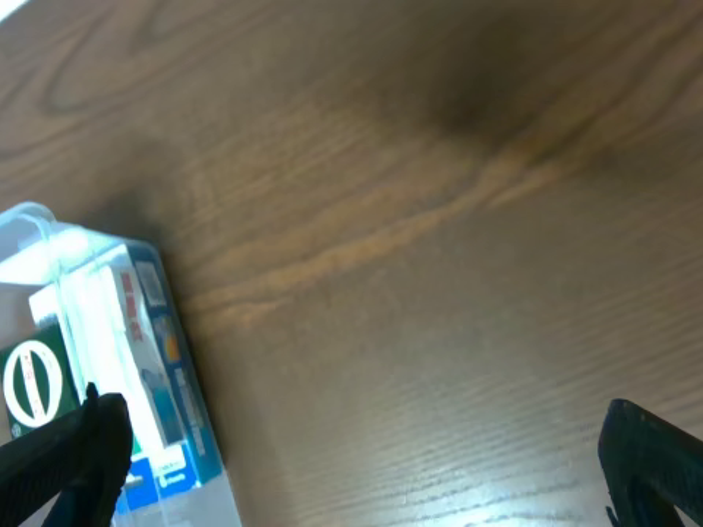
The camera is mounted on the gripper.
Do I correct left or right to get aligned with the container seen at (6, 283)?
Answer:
left
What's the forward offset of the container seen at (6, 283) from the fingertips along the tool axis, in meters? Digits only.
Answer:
0.222
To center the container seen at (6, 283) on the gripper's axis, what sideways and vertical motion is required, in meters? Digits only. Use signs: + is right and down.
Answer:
(-0.255, 0.081)
